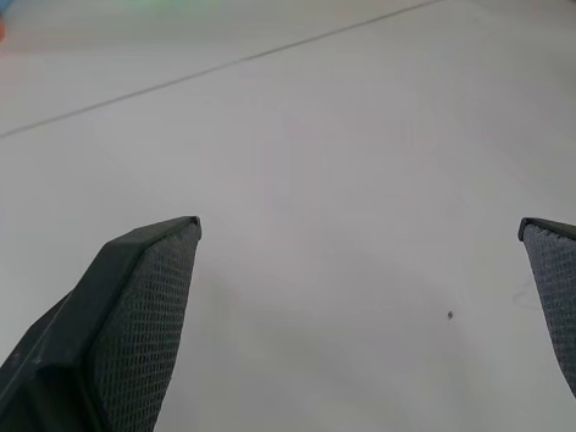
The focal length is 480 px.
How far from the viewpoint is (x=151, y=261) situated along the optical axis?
0.259 ft

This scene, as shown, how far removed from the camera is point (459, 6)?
35.4 centimetres

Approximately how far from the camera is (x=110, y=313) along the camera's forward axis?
6.6 centimetres

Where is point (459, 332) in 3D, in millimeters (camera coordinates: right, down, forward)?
(54, 37, 149)

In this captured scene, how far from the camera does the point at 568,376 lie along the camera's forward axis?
84mm

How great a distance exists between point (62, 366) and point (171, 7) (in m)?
0.329

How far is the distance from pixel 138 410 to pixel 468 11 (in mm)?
368

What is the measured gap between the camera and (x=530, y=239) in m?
0.096

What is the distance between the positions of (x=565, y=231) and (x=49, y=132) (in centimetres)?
22.8

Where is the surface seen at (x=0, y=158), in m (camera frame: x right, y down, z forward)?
(-0.129, -0.026, 0.222)

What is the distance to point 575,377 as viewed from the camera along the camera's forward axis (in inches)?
3.18

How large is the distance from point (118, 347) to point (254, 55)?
0.250 m

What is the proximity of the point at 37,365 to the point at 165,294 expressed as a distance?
0.088ft

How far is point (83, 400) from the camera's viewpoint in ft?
0.202

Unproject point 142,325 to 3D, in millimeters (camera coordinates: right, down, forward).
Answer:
(-22, 16, 74)

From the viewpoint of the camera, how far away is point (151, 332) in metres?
0.078

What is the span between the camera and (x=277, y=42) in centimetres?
30.2

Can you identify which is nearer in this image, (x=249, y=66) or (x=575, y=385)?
(x=575, y=385)
